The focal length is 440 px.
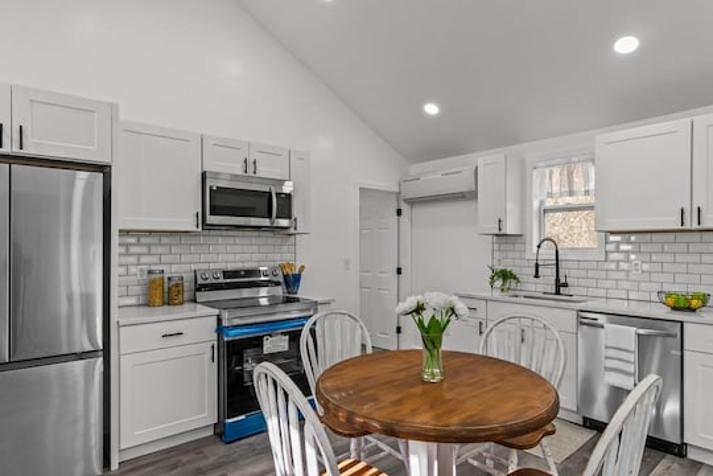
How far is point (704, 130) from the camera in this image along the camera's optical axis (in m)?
2.95

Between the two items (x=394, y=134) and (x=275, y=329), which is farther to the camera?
(x=394, y=134)

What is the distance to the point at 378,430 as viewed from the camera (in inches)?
56.9

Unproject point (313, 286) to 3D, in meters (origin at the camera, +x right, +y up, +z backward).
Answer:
(-0.44, -0.49, -4.47)

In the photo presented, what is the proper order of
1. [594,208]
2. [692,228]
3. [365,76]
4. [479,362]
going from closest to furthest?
[479,362]
[692,228]
[594,208]
[365,76]

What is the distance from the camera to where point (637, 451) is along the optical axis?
1.30m

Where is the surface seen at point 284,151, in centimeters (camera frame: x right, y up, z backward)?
(-63, 76, -381)

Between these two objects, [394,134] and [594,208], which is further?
[394,134]

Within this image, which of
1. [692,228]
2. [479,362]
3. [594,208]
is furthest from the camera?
[594,208]

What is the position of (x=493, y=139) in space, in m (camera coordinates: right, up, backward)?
(1.41, 1.02, -4.51)

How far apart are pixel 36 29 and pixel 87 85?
43 centimetres

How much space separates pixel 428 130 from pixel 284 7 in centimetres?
189

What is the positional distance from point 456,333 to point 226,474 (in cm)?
248

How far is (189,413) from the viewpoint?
2.97m

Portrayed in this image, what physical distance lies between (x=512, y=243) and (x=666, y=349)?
1.78m

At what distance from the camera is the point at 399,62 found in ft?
13.0

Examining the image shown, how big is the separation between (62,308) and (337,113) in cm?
324

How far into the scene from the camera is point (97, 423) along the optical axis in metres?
2.51

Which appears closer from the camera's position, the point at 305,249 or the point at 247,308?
the point at 247,308

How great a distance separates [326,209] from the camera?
4.61m

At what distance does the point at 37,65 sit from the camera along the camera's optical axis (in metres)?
2.94

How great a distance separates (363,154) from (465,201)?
127 centimetres

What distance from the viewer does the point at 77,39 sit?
3.10 m
